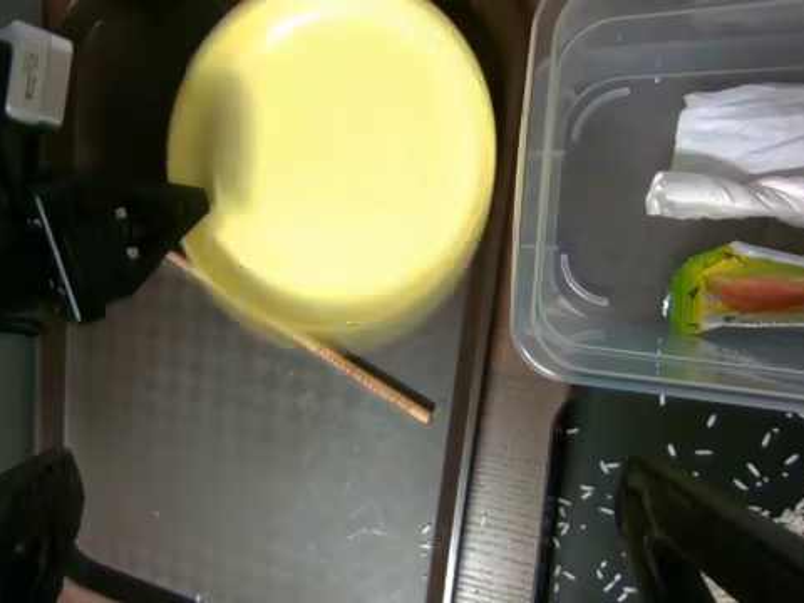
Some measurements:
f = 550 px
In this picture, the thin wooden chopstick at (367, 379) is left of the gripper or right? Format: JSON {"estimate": "right"}
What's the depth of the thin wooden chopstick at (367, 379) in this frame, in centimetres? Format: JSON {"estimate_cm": 30.8}
